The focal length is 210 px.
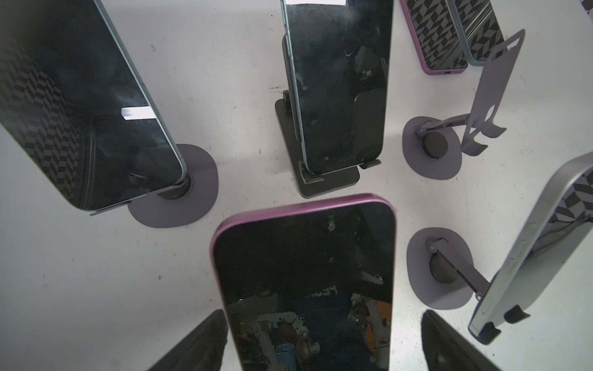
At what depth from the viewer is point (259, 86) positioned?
0.254 meters

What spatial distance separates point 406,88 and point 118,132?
317 millimetres

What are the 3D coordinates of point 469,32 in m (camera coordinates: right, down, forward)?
(0.236, -0.251, 0.326)

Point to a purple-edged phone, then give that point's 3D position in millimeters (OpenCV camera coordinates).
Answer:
(304, 257), at (-5, 21, 83)

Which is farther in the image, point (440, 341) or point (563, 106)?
point (563, 106)

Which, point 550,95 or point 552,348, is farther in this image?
point 550,95

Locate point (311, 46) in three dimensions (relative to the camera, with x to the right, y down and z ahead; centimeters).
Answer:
(-0.4, -9.4, 13.4)

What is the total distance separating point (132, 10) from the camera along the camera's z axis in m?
0.254

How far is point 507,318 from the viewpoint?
180 millimetres

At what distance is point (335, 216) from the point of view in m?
0.081

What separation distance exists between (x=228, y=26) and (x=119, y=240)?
268mm

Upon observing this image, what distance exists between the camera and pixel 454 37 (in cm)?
32.1

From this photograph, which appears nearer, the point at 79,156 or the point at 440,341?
the point at 440,341

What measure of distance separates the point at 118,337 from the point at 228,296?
0.181 meters

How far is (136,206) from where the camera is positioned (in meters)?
0.201

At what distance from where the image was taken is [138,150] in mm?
141

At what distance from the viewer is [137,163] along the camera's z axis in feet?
0.468

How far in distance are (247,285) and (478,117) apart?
23.9 centimetres
